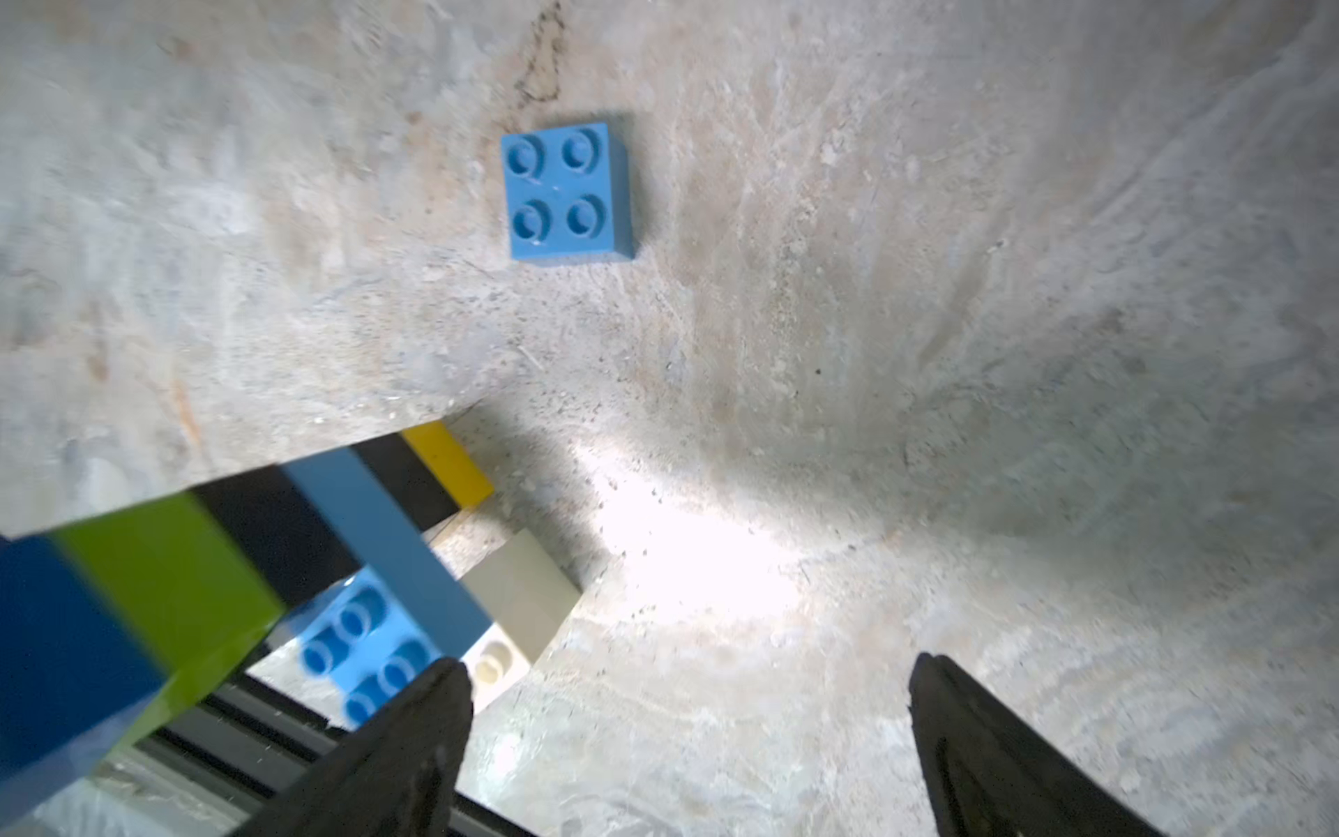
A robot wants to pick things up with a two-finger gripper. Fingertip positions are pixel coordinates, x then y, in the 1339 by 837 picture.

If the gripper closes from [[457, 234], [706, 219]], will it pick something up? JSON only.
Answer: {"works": true}

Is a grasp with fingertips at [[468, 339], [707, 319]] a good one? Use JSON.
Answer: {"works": false, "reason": "misses"}

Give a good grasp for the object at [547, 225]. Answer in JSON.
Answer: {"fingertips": [[494, 209], [662, 195]]}

